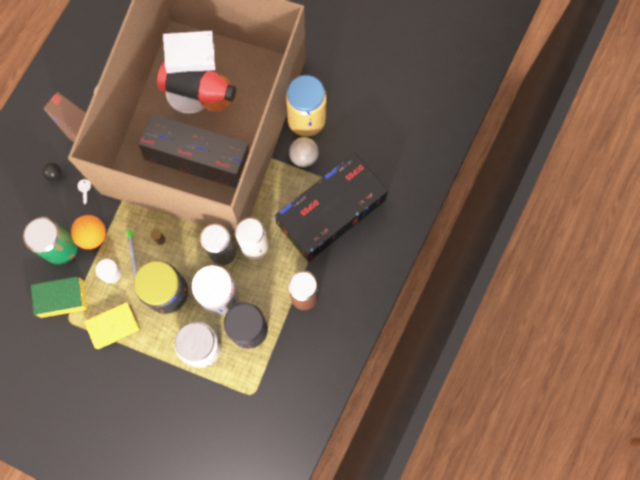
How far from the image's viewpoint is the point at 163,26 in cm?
166.6

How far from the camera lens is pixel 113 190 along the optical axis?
1.54 metres

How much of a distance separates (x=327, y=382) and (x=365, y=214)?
13.07 inches

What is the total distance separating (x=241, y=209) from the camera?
147.5 cm

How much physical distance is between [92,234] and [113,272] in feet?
0.27

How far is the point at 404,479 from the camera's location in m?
2.35

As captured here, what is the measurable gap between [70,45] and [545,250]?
1531mm

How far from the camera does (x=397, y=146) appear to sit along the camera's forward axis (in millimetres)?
1644

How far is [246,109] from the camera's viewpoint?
1.65 m

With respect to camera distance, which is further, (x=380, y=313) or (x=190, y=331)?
(x=380, y=313)

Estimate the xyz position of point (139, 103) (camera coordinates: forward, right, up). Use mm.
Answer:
(1656, -369, 279)

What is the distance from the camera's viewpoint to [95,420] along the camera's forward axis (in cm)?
152.0

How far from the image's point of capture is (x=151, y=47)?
163.4cm

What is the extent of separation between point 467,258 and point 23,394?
867mm

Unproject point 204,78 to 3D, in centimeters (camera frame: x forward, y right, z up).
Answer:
(151.2, -21.5, 30.1)

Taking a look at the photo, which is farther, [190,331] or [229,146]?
[229,146]

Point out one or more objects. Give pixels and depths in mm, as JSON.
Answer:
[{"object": "jar", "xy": [161, 287], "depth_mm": 1459}, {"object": "can", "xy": [49, 240], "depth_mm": 1472}]

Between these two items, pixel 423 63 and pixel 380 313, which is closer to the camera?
pixel 380 313
